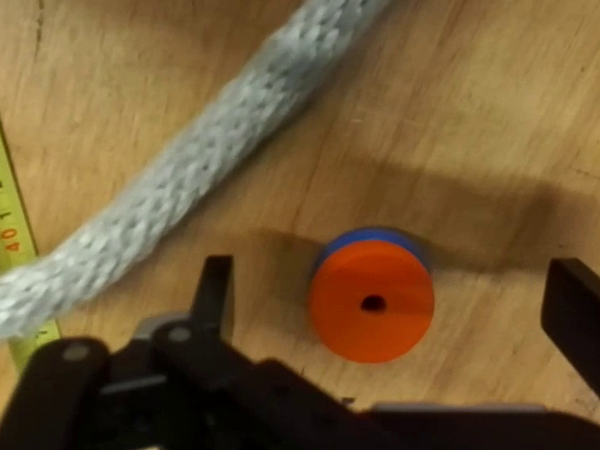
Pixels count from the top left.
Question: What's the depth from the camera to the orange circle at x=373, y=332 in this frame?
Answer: 17.6 centimeters.

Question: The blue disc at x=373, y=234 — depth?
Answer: 17.9 centimeters.

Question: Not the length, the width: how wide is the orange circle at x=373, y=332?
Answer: 3.8 centimeters.

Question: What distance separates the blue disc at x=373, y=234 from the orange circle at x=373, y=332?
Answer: 3.0 centimeters.

